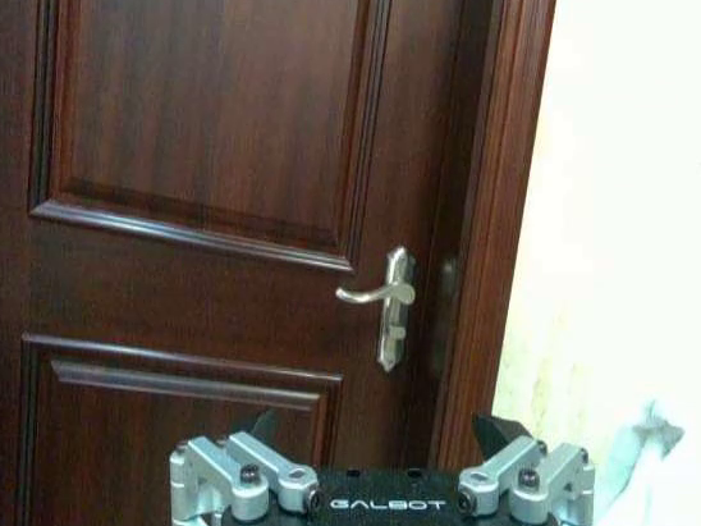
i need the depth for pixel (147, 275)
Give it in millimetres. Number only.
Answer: 639
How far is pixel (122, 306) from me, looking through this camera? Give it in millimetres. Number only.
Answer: 637
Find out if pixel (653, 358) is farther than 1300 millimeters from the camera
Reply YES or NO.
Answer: NO
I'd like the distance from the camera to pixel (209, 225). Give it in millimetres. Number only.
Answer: 648
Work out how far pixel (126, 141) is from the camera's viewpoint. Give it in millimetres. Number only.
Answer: 619
